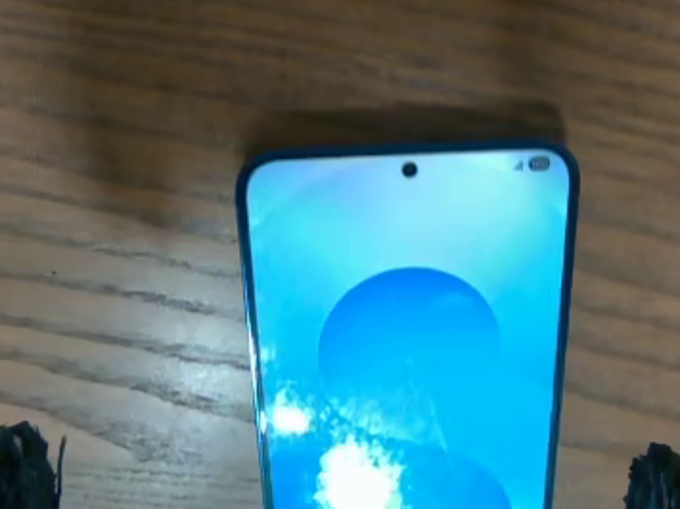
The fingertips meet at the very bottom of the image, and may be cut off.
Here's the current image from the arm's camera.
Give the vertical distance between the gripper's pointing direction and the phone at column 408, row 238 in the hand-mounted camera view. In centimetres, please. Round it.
2 centimeters up
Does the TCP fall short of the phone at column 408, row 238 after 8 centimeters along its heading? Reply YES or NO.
NO
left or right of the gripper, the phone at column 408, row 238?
Right
